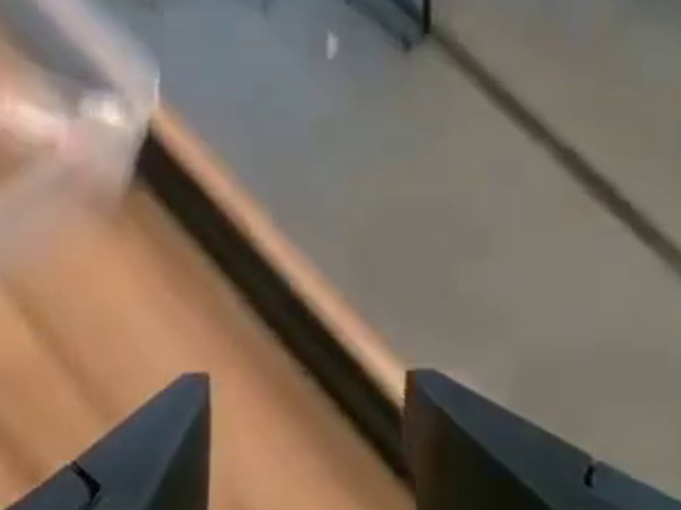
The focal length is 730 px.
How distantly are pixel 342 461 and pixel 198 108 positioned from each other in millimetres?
1308

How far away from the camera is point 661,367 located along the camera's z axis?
5.259ft

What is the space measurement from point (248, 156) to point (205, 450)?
146.3 cm

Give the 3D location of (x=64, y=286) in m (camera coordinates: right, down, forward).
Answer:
(-0.137, 0.015, 0.346)

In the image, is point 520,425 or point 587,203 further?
point 587,203

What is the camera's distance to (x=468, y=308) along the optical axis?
4.960 feet

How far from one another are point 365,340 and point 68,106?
19.1 centimetres

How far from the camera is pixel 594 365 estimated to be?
60.84 inches

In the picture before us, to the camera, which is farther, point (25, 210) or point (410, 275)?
point (410, 275)

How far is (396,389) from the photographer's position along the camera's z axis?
0.356m

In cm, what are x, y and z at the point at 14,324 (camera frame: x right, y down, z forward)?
(-15.4, 3.3, 32.7)

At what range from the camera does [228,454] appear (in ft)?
1.076

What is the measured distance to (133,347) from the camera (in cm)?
34.1

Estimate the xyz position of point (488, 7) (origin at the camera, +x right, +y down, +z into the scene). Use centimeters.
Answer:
(39.6, -67.4, 206.0)

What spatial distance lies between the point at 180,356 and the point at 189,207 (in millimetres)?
84

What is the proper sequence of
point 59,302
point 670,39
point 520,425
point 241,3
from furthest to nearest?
1. point 670,39
2. point 241,3
3. point 59,302
4. point 520,425

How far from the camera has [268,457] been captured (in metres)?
0.334

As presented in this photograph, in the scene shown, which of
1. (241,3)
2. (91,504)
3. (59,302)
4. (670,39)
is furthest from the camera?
(670,39)

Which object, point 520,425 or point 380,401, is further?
point 380,401

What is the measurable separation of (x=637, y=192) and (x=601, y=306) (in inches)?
15.02

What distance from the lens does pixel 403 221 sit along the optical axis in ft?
5.162

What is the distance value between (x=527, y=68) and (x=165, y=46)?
3.099 ft

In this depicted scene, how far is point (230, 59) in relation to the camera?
64.97 inches
